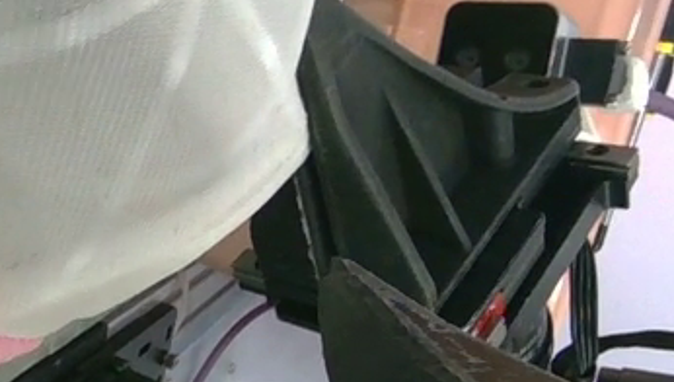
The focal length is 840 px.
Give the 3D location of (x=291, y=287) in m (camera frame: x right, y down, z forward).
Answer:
(-0.013, 0.026, 0.232)

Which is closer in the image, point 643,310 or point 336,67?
point 336,67

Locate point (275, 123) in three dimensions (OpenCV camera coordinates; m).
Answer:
(-0.012, -0.013, 0.163)

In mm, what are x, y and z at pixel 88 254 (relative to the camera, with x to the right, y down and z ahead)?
(-45, 12, 148)

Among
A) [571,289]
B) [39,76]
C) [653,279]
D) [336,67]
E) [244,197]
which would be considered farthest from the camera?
[653,279]

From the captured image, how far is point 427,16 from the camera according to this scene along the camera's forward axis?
396 millimetres

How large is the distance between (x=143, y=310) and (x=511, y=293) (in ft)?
0.999

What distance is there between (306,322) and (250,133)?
90mm

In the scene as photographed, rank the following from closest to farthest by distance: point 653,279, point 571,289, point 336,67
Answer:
point 336,67 → point 571,289 → point 653,279

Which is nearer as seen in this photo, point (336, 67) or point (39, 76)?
point (39, 76)

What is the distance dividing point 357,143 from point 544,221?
7.2cm

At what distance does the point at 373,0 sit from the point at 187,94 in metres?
0.268

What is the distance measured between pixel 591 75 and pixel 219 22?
204 millimetres

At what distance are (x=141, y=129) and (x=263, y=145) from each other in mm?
30

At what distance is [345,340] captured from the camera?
13.3cm

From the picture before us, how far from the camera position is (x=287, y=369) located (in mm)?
699

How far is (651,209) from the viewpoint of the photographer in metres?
0.629

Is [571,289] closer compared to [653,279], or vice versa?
[571,289]

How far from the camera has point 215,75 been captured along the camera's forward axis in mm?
143

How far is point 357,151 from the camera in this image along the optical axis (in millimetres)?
193

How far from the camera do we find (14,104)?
0.123 metres

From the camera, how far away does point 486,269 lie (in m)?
0.224

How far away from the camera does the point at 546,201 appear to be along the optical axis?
0.263 metres
